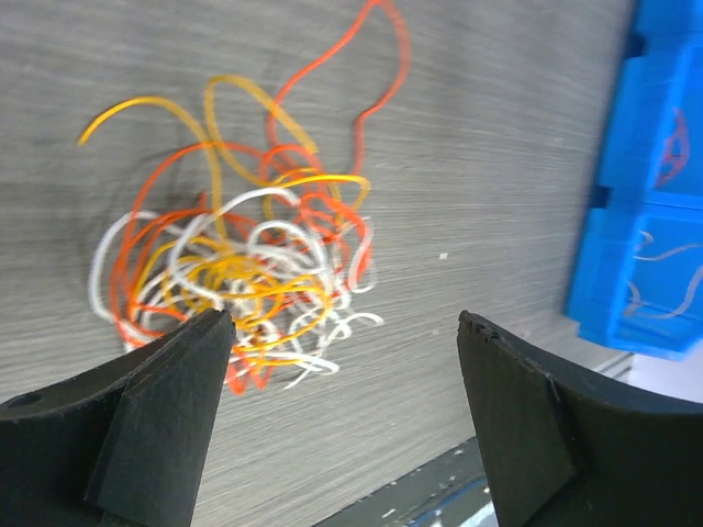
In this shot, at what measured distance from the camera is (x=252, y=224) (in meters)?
0.21

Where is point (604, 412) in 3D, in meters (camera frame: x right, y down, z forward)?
(0.038, 0.022, 0.064)

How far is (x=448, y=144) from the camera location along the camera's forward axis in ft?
0.96

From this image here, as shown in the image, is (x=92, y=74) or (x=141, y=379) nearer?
(x=141, y=379)

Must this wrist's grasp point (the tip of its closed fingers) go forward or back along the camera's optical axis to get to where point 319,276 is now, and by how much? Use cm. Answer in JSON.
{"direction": "forward", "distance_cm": 8.3}

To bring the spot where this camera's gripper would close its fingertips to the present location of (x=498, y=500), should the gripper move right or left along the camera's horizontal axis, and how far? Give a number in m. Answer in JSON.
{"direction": "right", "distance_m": 0.041}

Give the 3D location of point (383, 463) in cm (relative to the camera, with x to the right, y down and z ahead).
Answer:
(2.5, 15.6, 33.8)

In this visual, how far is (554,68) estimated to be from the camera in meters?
0.35

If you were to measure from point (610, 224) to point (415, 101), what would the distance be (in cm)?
29.0

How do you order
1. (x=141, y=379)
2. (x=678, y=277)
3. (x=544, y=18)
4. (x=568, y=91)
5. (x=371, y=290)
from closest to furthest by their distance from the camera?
(x=141, y=379) < (x=371, y=290) < (x=544, y=18) < (x=568, y=91) < (x=678, y=277)

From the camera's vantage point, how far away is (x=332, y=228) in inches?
9.67

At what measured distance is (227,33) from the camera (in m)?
0.18

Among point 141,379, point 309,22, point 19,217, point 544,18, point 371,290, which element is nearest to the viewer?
point 141,379

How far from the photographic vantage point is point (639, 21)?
0.41m

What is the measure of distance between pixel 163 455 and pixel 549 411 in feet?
0.27

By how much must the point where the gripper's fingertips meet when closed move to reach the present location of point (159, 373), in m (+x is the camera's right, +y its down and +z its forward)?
(-0.038, 0.005, -0.057)

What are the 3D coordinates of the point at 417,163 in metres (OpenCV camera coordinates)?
(0.042, -0.066, 0.277)

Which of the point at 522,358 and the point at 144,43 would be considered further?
the point at 144,43

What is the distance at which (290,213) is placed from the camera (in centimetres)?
22.6

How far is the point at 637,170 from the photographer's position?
0.41 meters

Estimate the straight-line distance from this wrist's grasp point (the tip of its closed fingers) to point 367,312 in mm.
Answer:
134

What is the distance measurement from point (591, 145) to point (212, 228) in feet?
1.30

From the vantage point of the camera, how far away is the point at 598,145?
43.9cm

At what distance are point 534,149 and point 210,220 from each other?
285mm

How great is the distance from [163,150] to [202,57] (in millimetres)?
43

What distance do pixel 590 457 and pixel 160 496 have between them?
8.6cm

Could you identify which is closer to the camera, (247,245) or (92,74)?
(92,74)
